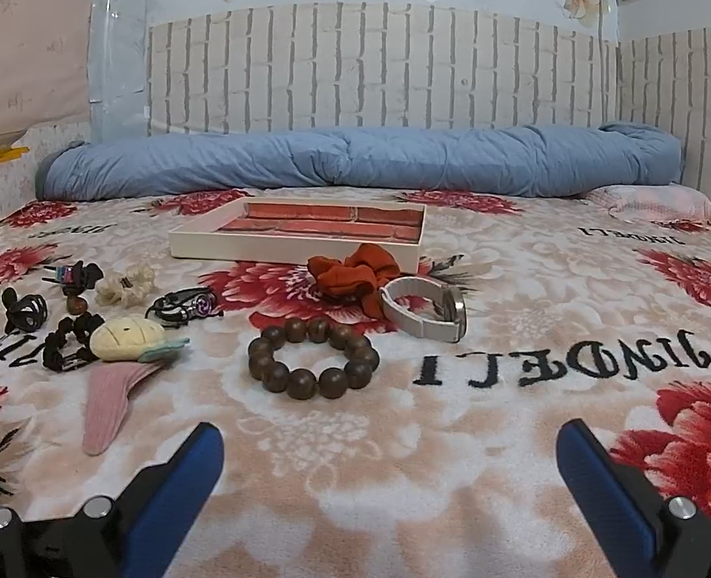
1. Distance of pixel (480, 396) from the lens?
Maybe 24.3 centimeters.
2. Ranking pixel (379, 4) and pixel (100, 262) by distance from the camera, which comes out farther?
I think pixel (379, 4).
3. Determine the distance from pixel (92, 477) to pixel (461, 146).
That's roughly 103.6 centimeters.
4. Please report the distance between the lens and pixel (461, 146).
98.5 centimeters from the camera.
